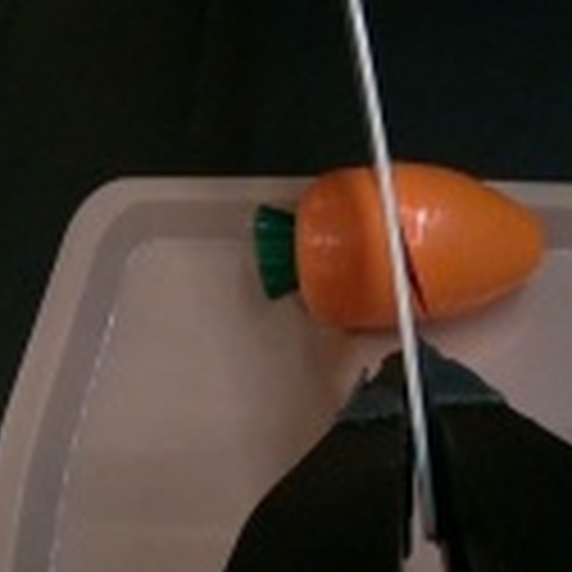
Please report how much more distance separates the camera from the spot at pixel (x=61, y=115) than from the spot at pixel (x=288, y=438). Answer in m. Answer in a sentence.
I'd say 0.077 meters.

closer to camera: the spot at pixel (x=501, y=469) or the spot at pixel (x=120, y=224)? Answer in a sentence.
That's the spot at pixel (x=501, y=469).

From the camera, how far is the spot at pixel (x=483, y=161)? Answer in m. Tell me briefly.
0.241 meters from the camera.

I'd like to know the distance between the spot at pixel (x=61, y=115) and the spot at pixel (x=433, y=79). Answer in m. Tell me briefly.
Estimated: 0.149 meters.

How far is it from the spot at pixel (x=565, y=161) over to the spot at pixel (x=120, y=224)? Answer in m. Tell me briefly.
Somewhere around 0.154 meters.

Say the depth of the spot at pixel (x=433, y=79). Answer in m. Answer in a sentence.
That's 0.258 meters.

